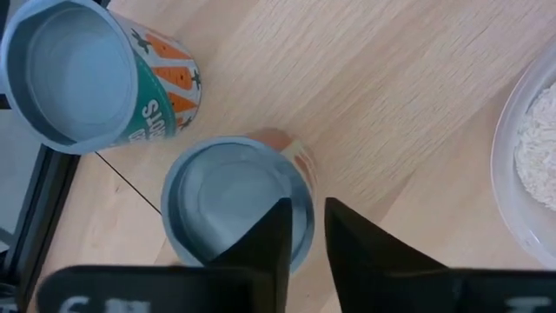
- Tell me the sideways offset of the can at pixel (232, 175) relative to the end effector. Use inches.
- left 1.2in
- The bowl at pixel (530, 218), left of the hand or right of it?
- right
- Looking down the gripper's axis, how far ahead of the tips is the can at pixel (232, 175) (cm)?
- approx. 1.3cm
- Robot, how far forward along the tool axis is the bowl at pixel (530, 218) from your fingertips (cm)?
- approx. 5.7cm
